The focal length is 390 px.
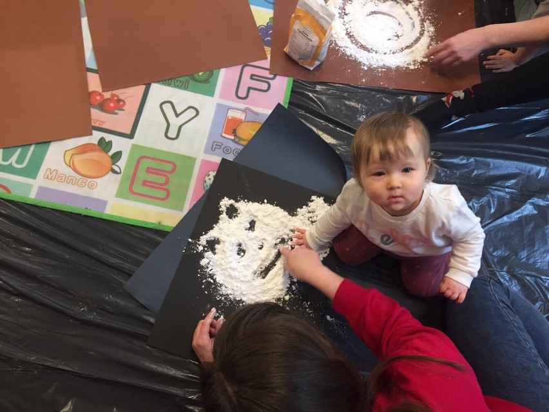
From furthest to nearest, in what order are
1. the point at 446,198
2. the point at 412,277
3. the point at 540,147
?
1. the point at 540,147
2. the point at 412,277
3. the point at 446,198

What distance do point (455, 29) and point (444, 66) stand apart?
144mm

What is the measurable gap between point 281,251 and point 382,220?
0.26 meters

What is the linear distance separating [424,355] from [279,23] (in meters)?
0.95

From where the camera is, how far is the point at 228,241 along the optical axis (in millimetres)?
880

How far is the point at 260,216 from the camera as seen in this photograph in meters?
0.90

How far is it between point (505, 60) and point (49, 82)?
1.23 m

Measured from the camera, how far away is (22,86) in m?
0.99

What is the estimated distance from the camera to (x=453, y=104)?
96 centimetres

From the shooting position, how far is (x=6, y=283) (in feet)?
2.72

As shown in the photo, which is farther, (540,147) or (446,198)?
(540,147)

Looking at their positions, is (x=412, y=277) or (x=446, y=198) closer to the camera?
(x=446, y=198)

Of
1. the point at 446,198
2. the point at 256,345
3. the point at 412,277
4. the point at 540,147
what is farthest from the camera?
the point at 540,147

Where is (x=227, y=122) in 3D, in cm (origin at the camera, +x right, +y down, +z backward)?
(-12, -22, -101)

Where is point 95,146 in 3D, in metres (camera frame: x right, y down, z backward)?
(-0.45, -0.15, -0.97)

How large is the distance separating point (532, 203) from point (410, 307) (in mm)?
415

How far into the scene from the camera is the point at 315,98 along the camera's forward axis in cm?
104

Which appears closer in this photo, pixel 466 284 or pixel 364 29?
pixel 466 284

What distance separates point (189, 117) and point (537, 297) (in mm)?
940

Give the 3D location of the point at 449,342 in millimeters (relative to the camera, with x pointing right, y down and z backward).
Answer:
(275, 214, -606)

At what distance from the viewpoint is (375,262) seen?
89 centimetres

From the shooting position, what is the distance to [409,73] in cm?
107

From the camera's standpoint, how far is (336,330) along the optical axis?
0.84m
